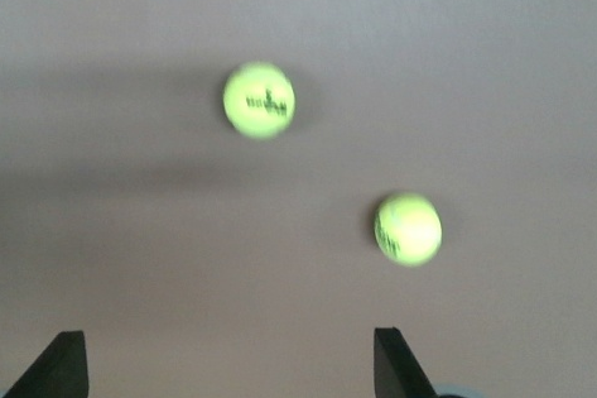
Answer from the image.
Is the fuzzy yellow-green tennis ball at pixel (258, 91) small enough across to fit a 10 cm opening? Answer in JSON.
=> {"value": true}
Let me know the depth of the fuzzy yellow-green tennis ball at pixel (258, 91). (in centimeters) Answer in JSON.
=> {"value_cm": 45.1}
